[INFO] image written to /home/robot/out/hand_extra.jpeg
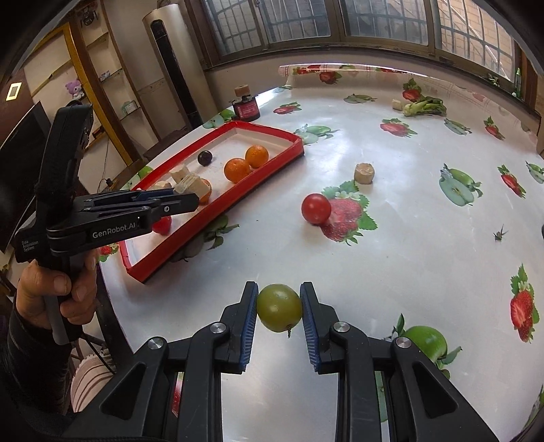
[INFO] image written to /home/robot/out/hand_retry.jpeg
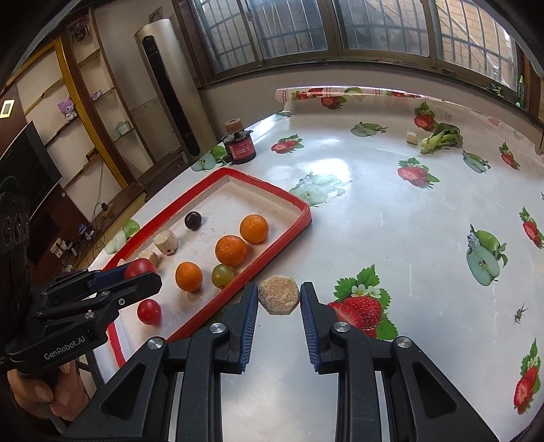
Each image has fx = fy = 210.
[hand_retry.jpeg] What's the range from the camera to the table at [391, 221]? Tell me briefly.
It's about 234 mm away.

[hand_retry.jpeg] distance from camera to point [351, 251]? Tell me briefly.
About 223 mm.

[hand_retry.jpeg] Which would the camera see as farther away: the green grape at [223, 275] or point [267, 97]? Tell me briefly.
Point [267, 97] is further away.

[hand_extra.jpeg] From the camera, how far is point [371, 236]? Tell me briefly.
Maybe 197 mm.

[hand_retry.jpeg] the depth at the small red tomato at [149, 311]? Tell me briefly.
196 mm or so.

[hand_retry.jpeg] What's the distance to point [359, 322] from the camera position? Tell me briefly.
Estimated at 171 mm.

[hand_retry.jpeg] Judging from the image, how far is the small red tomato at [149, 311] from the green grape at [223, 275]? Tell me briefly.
Roughly 102 mm in a straight line.

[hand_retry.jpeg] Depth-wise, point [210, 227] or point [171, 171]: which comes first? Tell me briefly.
Point [210, 227] is nearer.

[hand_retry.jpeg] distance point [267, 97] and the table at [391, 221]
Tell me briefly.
Close to 1598 mm.

